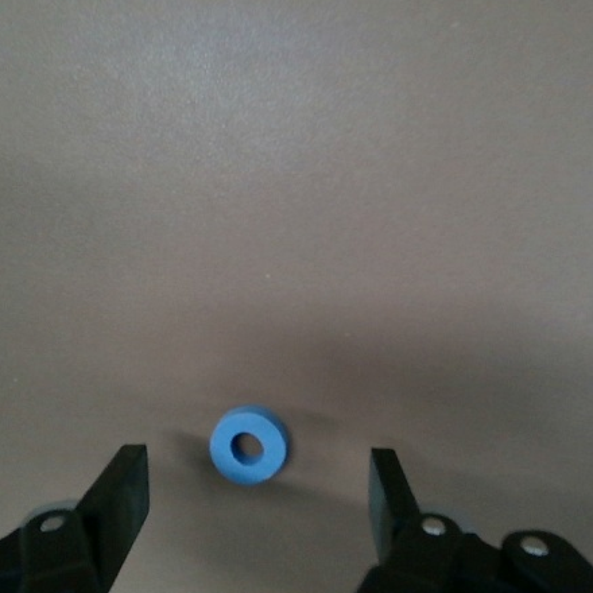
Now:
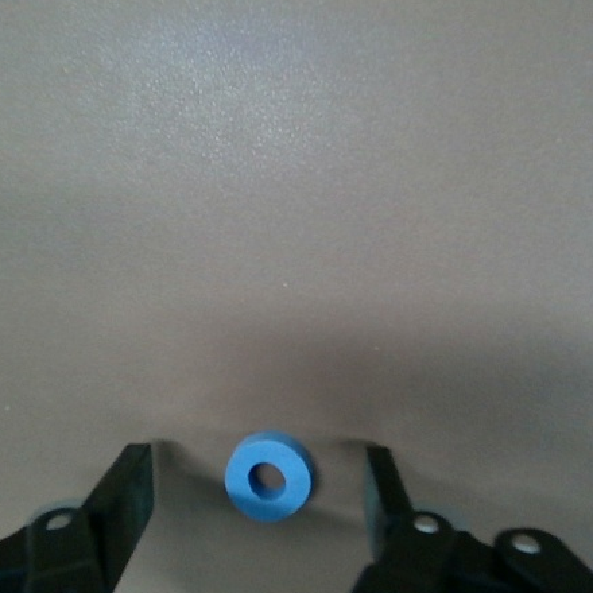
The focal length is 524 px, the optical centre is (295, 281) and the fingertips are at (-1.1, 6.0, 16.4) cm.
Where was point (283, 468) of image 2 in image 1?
[262, 438]
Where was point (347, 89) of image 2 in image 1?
[327, 103]
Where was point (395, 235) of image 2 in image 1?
[366, 234]
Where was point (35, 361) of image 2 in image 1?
[41, 339]
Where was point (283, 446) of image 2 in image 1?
[262, 418]
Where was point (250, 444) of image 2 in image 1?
[232, 415]
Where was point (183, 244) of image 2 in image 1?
[178, 237]
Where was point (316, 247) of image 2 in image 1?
[296, 243]
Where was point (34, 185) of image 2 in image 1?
[44, 180]
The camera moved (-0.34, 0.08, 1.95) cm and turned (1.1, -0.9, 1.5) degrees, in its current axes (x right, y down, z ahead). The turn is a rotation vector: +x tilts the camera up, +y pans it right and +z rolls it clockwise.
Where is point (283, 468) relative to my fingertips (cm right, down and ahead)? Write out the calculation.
Same point in image 1: (262, 438)
Lens distortion: small
Corrected for the turn = (262, 438) rotated by (-1.1, 0.9, -1.5) degrees = (274, 450)
Parallax in y = 450 - 468 = -18 px
Pixels from centre = 450 - 281 = 169 px
Depth = (focal length * move down - pixels from centre * move ahead) / parallax = (524 * 0.08 - 169 * 1.95) / (-18) = (41.92 - 329.55) / (-18) = -287.63 / (-18) = 16.0 cm
Right of the camera = (x - centre x) * depth / focal length = (283 - 295) * 16.0 / 524 = -0.4 cm
Down from the camera = (y - centre y) * depth / focal length = (468 - 281) * 16.0 / 524 = 5.7 cm
From the fingertips = (right, down, depth) - fingertips = (-0.4, 5.7, 16.0) - (-1.1, 6.0, 16.4) = (0.7, -0.3, -0.4) cm
Is that point where the fingertips would close? yes
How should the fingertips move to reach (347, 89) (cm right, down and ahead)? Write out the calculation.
Same point in image 1: (327, 103)
Lens distortion: small
Corrected for the turn = (327, 103) rotated by (-1.1, 0.9, -1.5) degrees = (331, 113)
Parallax in y = 113 - 89 = 24 px
Pixels from centre = 113 - 281 = -168 px
Depth = (focal length * move down - pixels from centre * move ahead) / parallax = (524 * 0.08 - (-168) * 1.95) / 24 = (41.92 - (-327.6)) / 24 = 369.52 / 24 = 15.4 cm
Right of the camera = (x - centre x) * depth / focal length = (347 - 295) * 15.4 / 524 = 1.5 cm
Down from the camera = (y - centre y) * depth / focal length = (89 - 281) * 15.4 / 524 = -5.6 cm
From the fingertips = (right, down, depth) - fingertips = (1.5, -5.6, 15.4) - (-1.1, 6.0, 16.4) = (2.6, -11.6, -1.0) cm
Is that point where the fingertips would close? no
